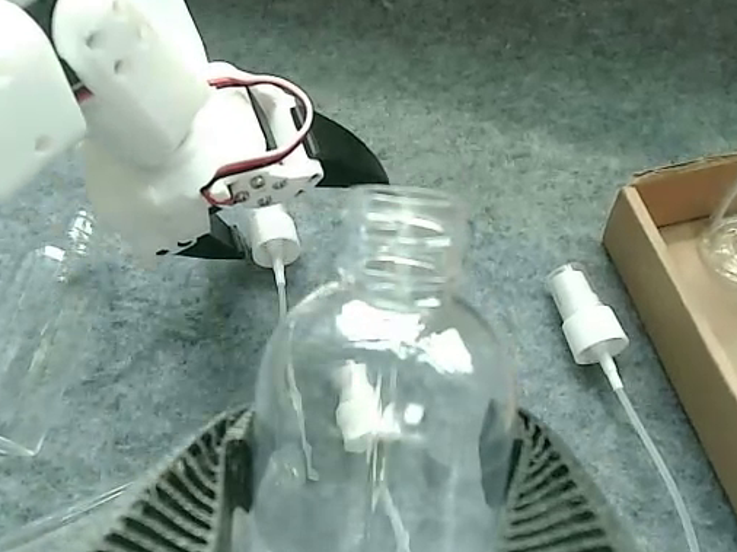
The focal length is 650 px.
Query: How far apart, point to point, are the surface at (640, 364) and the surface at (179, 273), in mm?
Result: 216
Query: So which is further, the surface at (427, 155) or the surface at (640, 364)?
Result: surface at (427, 155)
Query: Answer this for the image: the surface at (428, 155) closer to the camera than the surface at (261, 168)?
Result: No.
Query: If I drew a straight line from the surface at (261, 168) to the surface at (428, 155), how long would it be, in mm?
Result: 138
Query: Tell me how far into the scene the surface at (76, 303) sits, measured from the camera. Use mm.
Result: 314
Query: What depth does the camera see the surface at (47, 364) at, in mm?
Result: 298
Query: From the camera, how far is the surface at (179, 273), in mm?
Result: 319
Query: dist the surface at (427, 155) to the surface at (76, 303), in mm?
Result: 191
